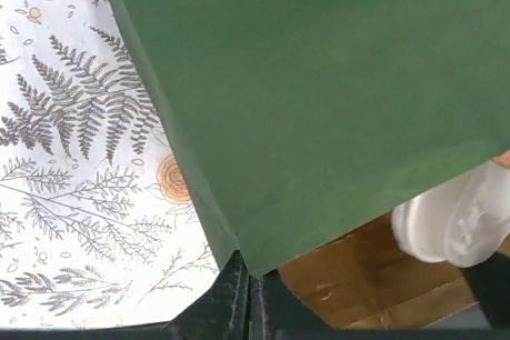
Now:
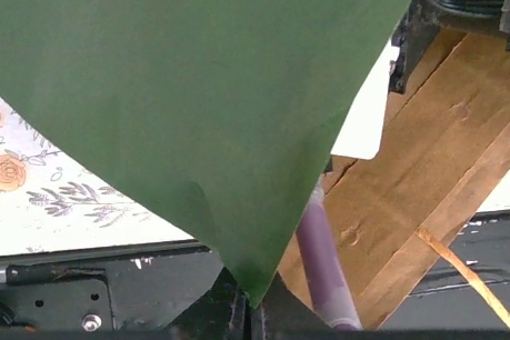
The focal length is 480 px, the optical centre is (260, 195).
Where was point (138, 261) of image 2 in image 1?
out of view
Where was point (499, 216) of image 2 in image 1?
hidden
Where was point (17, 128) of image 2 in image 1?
out of view
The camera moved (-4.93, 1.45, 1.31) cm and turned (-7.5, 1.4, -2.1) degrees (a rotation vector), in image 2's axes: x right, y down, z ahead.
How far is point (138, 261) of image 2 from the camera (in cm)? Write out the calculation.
In image 1: out of view, so can't triangulate
Depth by eye ≈ 36.9 cm
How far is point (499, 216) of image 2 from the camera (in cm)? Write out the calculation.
In image 1: hidden, so can't triangulate
Depth by eye ≈ 42.7 cm
